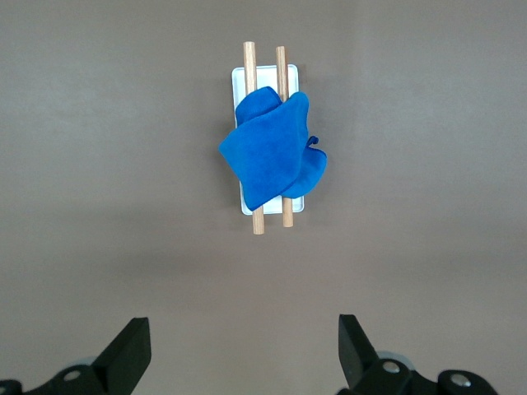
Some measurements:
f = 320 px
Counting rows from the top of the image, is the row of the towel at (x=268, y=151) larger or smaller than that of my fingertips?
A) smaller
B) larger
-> A)
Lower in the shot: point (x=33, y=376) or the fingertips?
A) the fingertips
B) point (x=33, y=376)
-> B)
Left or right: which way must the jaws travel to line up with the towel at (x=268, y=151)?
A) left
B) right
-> B)
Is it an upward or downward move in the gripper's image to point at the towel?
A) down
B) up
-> B)
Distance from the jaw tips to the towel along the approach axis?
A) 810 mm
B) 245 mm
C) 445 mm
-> B)
